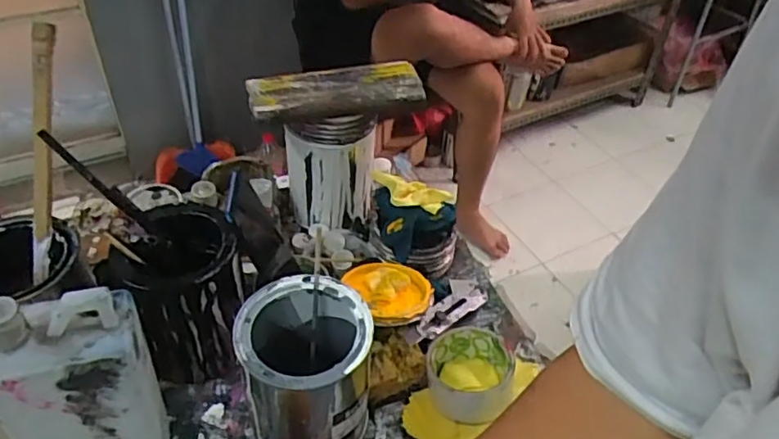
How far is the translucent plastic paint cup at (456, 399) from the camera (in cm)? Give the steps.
Edge pixels: (470, 326), (471, 425)
Actual size ≈ 9.9 cm
Size in the image = √((471 − 470)² + (425 − 326)²) = 99 px
Focal length ≈ 610 px
Distance = focal length × actual size / size in the image = 610 × 9.9 / 99 = 61.0 cm
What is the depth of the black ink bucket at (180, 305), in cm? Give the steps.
Edge pixels: (172, 204), (172, 383)
Actual size ≈ 17.3 cm
Size in the image = 383 − 204 = 179 px
Distance = focal length × actual size / size in the image = 610 × 17.3 / 179 = 59.0 cm
